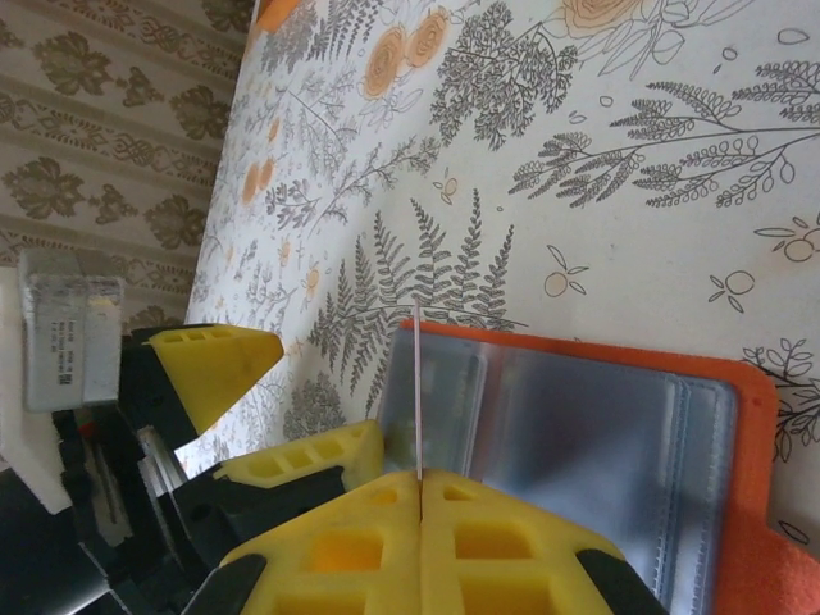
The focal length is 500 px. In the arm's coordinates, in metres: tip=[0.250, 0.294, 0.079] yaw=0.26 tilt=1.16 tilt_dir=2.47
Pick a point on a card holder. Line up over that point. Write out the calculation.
Card holder: at (616, 436)
Where the gripper would land: (594, 496)
Offset right in the image ≈ 0.009 m
Offset up in the image ≈ 0.014 m
Image right, in the arm's axes = (cos(yaw), sin(yaw)) = (cos(0.26), sin(0.26)) = (0.966, 0.257)
Image up, in the arm's axes = (-sin(yaw), cos(yaw)) = (-0.257, 0.966)
Move = offset right * image right + offset up * image up = 0.009 * (0.966, 0.257) + 0.014 * (-0.257, 0.966) = (0.005, 0.016) m
Goal = tip + move = (0.250, 0.294) + (0.005, 0.016) = (0.255, 0.310) m
Distance to move = sqrt(0.005^2 + 0.016^2) = 0.017 m
Lined up to begin with (within 0.02 m)? 0.017 < 0.02, so yes
